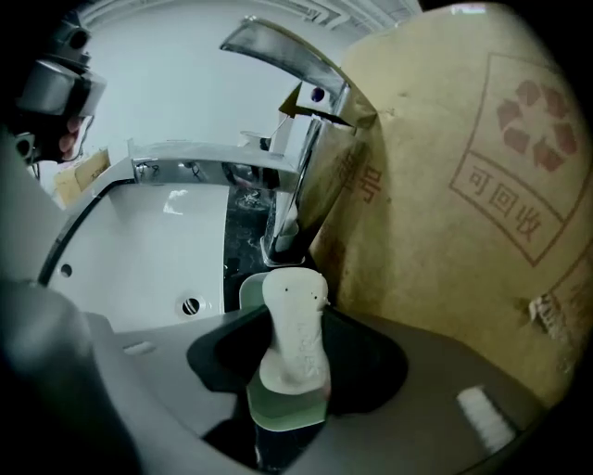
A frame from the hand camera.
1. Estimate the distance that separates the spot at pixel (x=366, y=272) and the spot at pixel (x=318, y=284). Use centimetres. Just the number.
4.0
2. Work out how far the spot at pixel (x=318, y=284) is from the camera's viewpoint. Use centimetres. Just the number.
10.1
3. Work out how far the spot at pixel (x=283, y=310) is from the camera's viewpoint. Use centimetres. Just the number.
9.3
